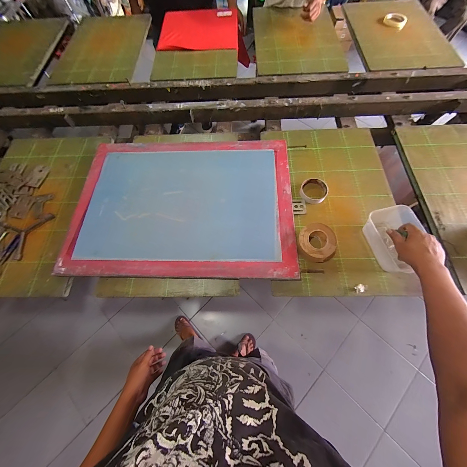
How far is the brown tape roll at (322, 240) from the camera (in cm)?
56.4
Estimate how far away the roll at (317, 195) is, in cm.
64.6
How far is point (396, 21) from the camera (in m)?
0.98
